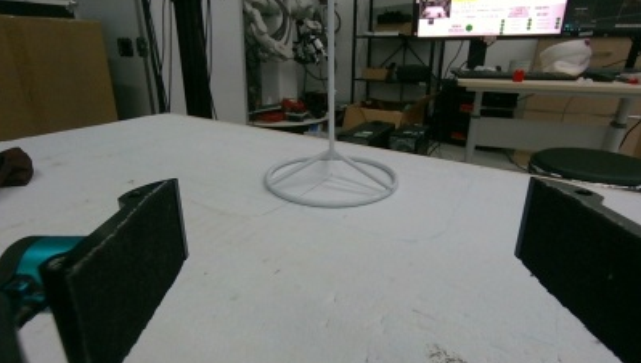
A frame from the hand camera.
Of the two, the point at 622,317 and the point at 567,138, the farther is the point at 567,138.
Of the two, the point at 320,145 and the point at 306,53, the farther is the point at 306,53.
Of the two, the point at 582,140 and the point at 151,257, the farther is the point at 582,140.
